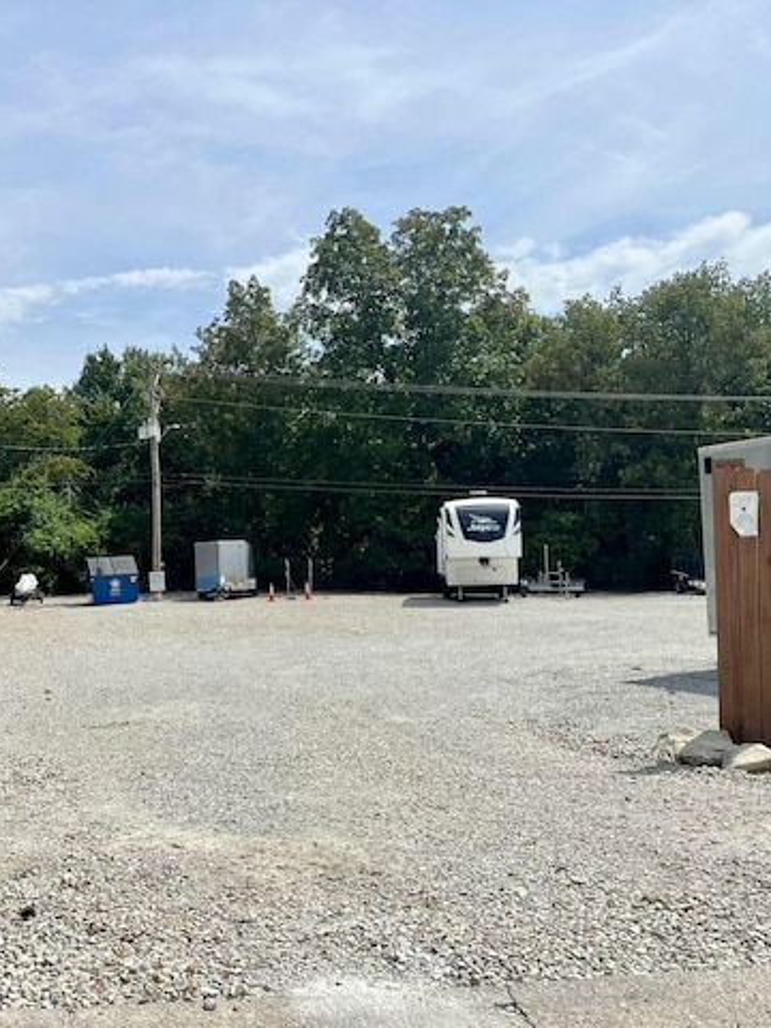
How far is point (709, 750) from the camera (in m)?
6.84
